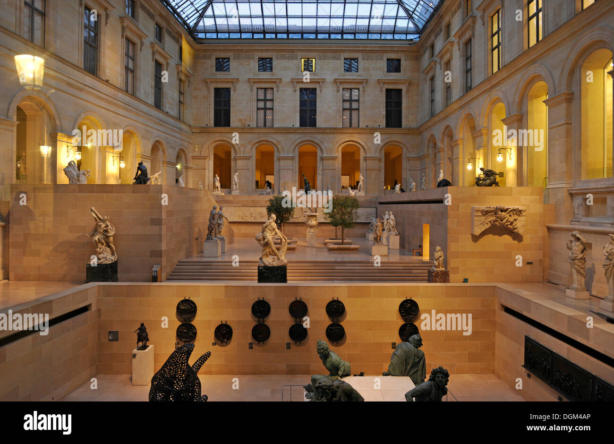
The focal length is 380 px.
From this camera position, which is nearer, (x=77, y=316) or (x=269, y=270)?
(x=77, y=316)

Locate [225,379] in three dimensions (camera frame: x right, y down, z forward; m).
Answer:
(-2.21, 4.29, 10.43)

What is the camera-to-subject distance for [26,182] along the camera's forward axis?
16594mm

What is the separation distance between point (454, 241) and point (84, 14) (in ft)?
68.0

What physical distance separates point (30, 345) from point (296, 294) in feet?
20.6

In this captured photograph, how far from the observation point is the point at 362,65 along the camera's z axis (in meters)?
34.0

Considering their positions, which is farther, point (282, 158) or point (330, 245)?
point (282, 158)

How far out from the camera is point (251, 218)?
85.1 ft

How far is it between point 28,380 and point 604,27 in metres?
18.7

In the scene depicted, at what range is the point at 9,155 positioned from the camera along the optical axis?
565 inches

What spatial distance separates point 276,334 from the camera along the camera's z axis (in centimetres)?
1072

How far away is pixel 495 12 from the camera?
65.9ft

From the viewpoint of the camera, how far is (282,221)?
71.2 ft

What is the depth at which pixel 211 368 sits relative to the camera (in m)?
10.7

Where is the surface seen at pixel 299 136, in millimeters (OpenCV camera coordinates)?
(-650, -7567, 33875)

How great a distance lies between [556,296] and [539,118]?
386 inches

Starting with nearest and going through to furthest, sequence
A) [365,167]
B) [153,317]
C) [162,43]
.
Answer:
[153,317] < [162,43] < [365,167]

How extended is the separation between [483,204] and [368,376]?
8514 mm

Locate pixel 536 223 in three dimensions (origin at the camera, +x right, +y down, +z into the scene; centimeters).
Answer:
(821, 6, 1367)

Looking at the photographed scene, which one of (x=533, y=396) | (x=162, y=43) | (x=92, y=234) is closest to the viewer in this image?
(x=533, y=396)

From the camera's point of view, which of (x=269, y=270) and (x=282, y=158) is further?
(x=282, y=158)

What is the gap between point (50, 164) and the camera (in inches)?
664

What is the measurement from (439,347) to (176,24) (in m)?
30.1
